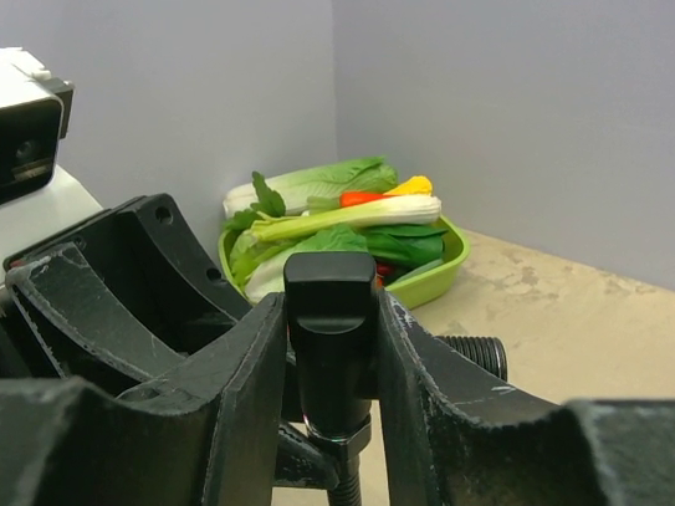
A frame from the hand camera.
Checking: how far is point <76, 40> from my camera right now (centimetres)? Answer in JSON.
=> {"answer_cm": 54.3}
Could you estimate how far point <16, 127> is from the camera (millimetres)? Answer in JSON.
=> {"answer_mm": 153}
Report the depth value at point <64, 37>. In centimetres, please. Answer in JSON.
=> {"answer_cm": 53.3}
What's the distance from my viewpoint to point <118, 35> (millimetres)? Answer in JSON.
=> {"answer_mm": 579}
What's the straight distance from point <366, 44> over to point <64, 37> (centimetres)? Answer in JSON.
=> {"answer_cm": 49.6}
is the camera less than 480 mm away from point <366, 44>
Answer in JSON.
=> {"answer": false}
